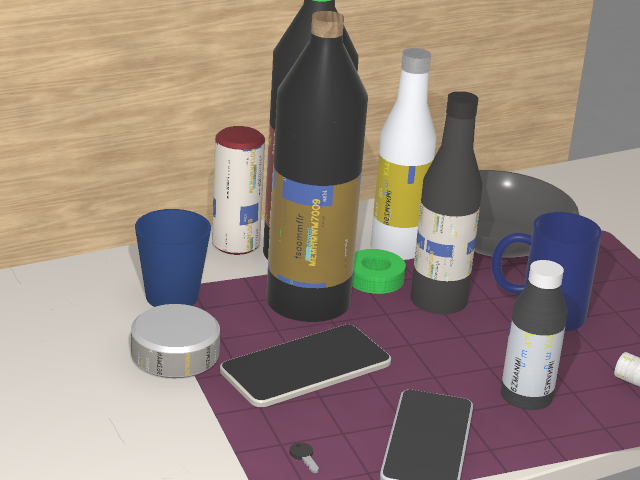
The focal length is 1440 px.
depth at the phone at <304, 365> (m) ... 1.38
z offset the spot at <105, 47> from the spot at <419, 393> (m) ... 0.38
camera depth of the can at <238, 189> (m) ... 1.53
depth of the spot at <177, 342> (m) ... 1.35
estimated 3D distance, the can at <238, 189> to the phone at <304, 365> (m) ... 0.24
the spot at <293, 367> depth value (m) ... 1.38
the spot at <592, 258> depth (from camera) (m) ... 1.45
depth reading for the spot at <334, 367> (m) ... 1.38
